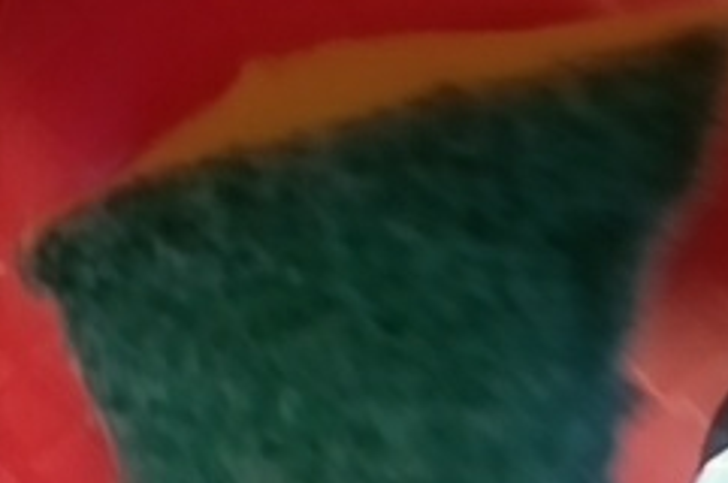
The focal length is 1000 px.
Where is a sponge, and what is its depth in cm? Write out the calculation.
Position in the image: (348, 303)
Edge pixels: (60, 306), (610, 457)
Apparent size = √((610 − 60)² + (457 − 306)²) = 570 px
Real size ≈ 3.3 cm
Depth = focal length × real size ÷ apparent size = 1000 × 3.3 ÷ 570 = 5.8 cm
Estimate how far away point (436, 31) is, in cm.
8.1
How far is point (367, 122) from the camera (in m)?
0.054
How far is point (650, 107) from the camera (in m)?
0.051
